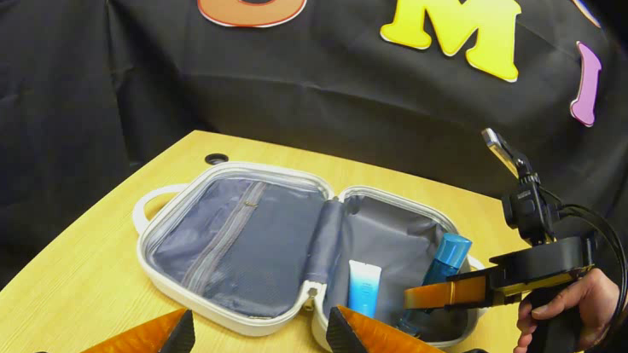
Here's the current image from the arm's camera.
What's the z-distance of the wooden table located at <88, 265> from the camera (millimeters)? about 238 mm
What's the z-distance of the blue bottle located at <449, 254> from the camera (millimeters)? about 248 mm
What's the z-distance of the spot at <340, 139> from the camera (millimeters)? about 619 mm
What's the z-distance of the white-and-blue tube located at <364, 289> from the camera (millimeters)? about 314 mm
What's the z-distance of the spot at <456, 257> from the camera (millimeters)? about 244 mm
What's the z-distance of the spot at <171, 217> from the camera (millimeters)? about 286 mm
